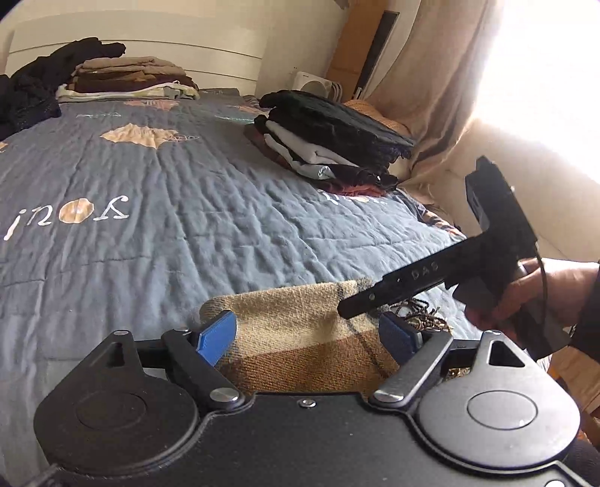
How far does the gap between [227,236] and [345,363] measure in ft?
0.77

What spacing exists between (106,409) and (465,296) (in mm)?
256

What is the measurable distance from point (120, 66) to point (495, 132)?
5.810 ft

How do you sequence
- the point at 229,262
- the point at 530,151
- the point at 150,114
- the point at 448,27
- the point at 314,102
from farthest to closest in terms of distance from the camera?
the point at 448,27, the point at 530,151, the point at 150,114, the point at 314,102, the point at 229,262

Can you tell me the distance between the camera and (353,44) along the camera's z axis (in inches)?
63.37

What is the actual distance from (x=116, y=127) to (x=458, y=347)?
0.88 meters

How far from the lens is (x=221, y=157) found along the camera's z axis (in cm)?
58.6

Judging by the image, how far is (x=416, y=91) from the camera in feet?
4.28

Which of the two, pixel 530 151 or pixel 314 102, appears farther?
pixel 530 151

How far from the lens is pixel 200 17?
117.4 centimetres

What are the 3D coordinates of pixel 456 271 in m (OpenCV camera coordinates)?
(0.118, 0.019, 0.200)

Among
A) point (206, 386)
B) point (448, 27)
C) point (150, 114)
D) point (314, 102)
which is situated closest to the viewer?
point (206, 386)

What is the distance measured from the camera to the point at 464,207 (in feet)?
4.00

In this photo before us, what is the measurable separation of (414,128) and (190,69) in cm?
135.0

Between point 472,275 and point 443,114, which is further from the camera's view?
point 443,114

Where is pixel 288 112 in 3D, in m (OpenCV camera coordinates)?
(-0.049, -0.359, 0.690)

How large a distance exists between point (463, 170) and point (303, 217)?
3.691 ft

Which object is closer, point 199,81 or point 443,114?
point 443,114

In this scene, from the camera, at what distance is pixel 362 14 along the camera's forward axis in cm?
148.2

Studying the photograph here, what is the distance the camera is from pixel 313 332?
22.1 cm

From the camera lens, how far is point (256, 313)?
8.66 inches

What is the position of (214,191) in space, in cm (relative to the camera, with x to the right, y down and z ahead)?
(-15.5, -9.4, 44.9)

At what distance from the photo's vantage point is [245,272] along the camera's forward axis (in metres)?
0.32
